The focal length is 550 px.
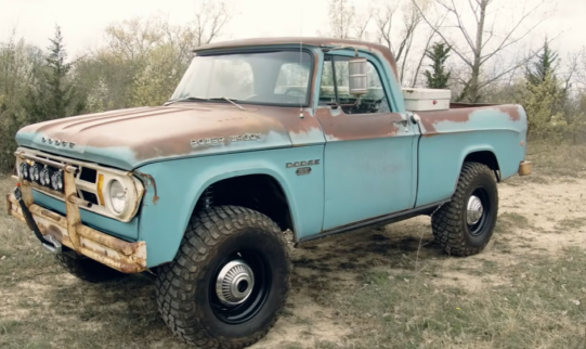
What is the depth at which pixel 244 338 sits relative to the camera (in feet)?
11.5

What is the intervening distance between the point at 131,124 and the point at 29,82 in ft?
39.6

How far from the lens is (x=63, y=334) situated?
11.9ft

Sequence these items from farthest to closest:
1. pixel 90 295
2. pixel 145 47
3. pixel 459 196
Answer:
1. pixel 145 47
2. pixel 459 196
3. pixel 90 295

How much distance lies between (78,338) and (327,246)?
9.58 feet

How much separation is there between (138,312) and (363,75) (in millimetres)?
2386

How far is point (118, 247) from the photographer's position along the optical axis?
2987mm

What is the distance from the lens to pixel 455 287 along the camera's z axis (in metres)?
4.62

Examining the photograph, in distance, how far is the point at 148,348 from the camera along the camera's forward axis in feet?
11.4

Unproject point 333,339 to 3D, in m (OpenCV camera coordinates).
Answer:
(0.26, 1.09, 3.65)

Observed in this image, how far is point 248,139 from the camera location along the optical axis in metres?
3.42

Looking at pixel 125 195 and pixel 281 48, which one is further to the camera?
pixel 281 48

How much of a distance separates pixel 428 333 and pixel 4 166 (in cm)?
1080

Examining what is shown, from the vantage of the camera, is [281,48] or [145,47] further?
[145,47]

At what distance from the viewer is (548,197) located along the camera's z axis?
341 inches

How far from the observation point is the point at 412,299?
4230 millimetres

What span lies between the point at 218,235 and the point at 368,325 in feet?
4.30

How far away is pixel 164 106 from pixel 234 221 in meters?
1.49

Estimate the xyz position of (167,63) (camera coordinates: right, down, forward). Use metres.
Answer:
(-3.88, -3.43, 16.93)

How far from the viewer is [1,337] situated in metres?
3.51

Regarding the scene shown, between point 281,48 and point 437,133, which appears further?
point 437,133

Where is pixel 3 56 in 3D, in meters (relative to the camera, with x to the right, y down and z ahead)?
(-7.52, -3.06, 14.16)

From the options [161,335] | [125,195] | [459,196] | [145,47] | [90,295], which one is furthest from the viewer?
[145,47]
